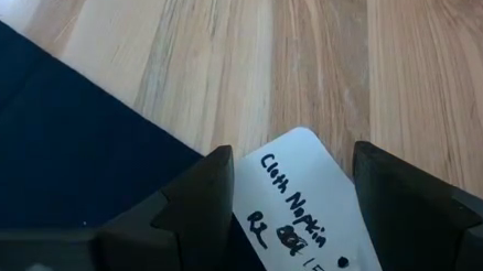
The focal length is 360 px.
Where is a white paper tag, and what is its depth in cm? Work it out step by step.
Location: (294, 198)
Edge pixels: (254, 249), (354, 193)
Span in pixels = √((354 - 254)² + (249 - 193)²) = 115 px
True span ≈ 3.3 cm
Depth = focal length · true span / span in pixels = 360 · 3.3 / 115 = 10.3 cm
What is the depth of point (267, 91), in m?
0.132
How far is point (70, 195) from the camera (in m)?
0.126
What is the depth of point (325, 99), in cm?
12.6
